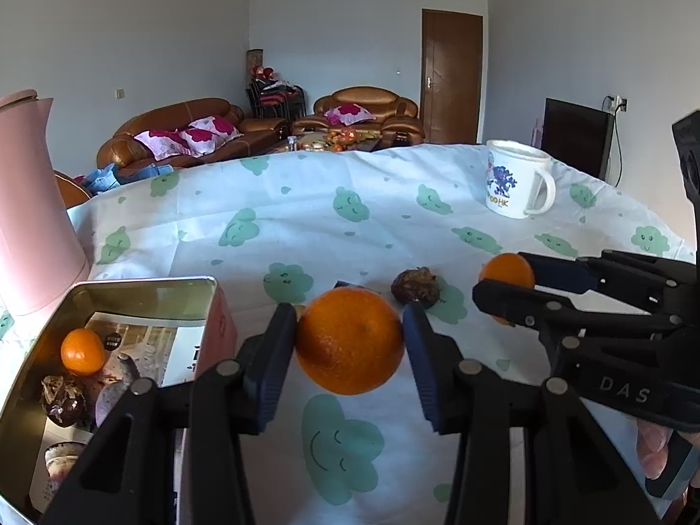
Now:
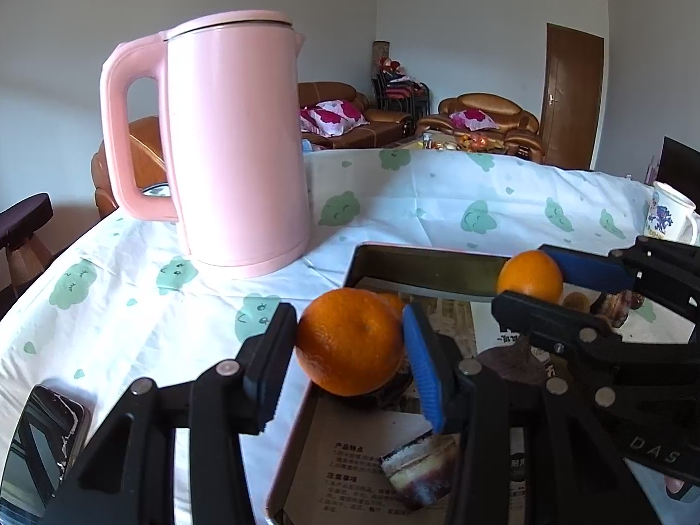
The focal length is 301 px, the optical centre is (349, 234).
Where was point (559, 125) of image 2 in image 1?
[440, 106]
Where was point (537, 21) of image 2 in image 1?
[412, 8]
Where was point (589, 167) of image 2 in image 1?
[475, 140]
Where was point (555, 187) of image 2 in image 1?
[348, 173]
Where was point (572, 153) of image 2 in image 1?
[456, 130]
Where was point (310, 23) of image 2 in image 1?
[181, 41]
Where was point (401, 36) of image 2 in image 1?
[276, 41]
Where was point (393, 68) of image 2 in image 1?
[266, 74]
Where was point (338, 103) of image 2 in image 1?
[211, 120]
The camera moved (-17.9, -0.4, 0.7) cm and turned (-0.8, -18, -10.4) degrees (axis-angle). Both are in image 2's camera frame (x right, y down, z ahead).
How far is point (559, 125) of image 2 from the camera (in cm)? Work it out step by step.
In image 1: (440, 106)
Lens distortion: too large to triangulate
Depth ≈ 321.4 cm
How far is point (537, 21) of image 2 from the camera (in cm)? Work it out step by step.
In image 1: (412, 8)
Lens distortion: too large to triangulate
Depth ≈ 269.8 cm
